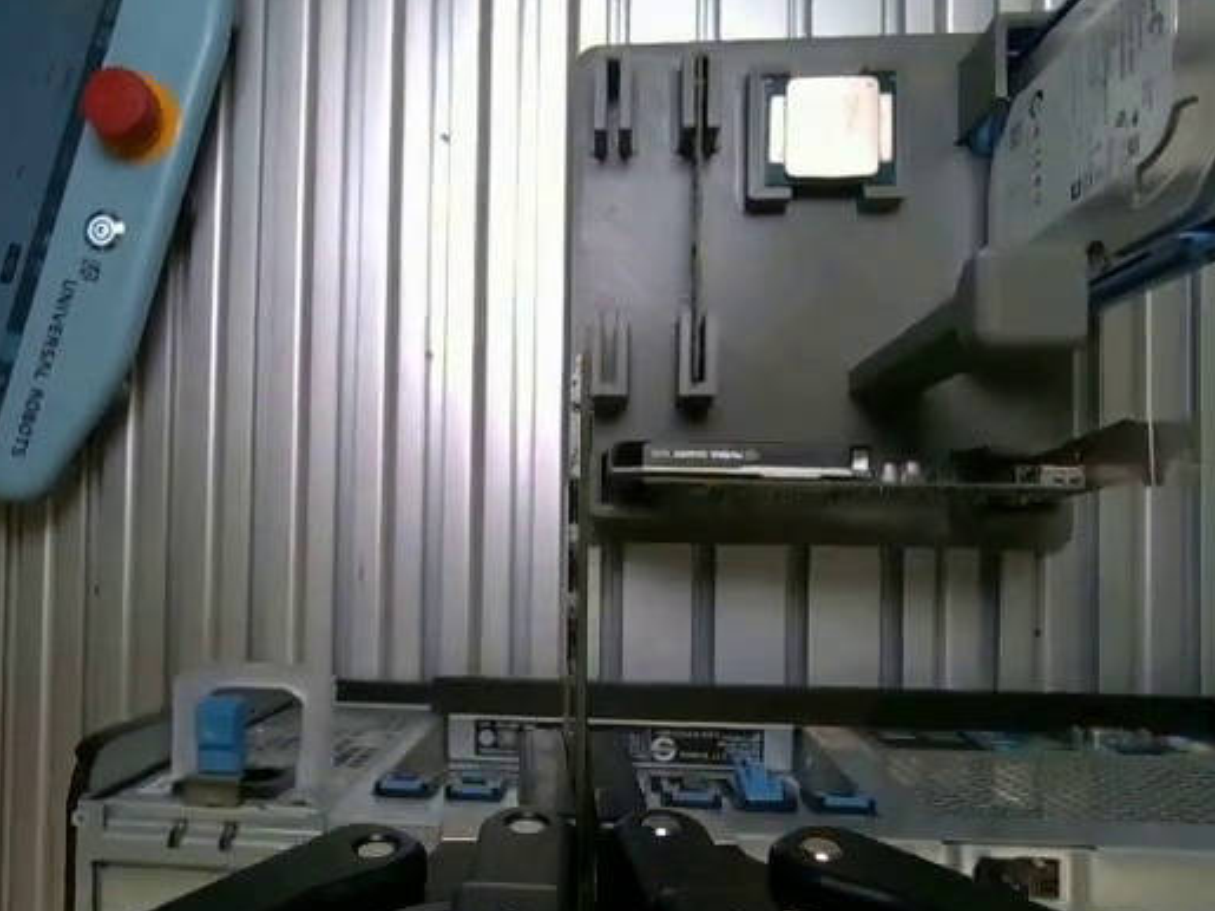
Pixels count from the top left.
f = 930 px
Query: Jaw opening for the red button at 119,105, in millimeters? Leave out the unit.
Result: 29
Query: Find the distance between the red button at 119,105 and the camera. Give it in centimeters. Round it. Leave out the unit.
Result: 38
